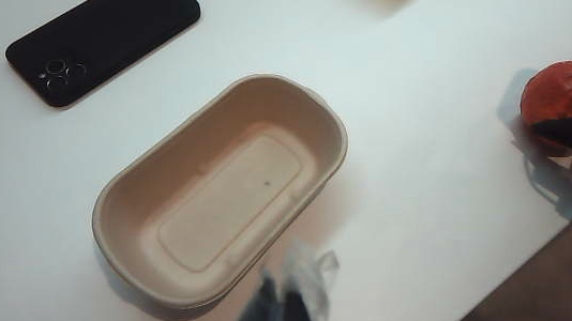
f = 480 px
Query: Check whether the black phone sits less than 800 mm away from the jaw tips.
Result: Yes.
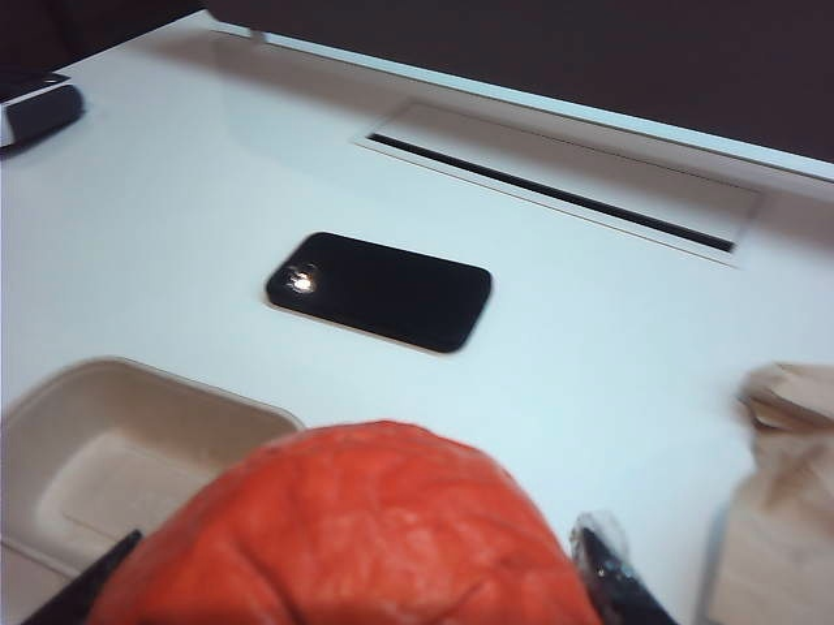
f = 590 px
Query: Check whether the black phone sits less than 240 mm away from the jaw tips.
Result: No.
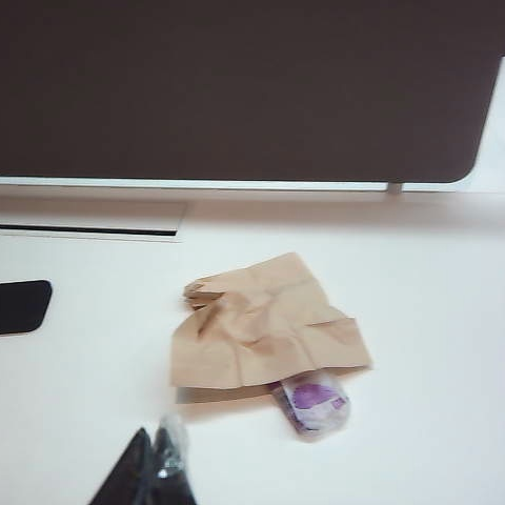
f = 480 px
Query: Check whether the paper wrapper sits less than 180 mm away from the jaw tips.
Result: No.
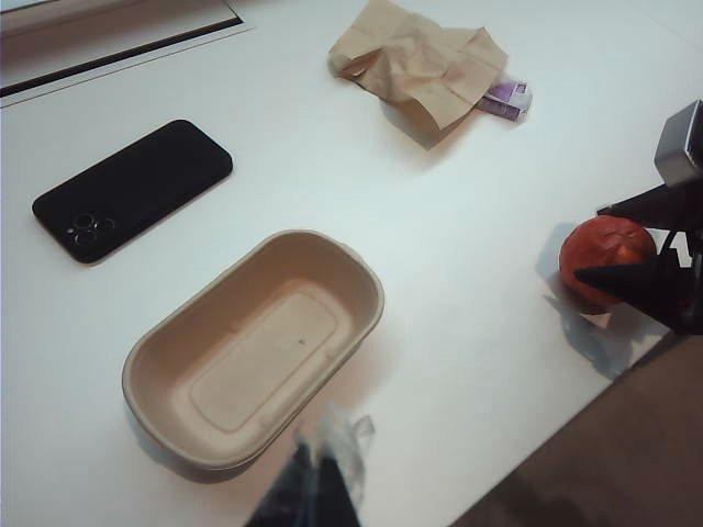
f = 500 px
Query: Check whether the black phone sits less than 590 mm away from the jaw tips.
Result: Yes.
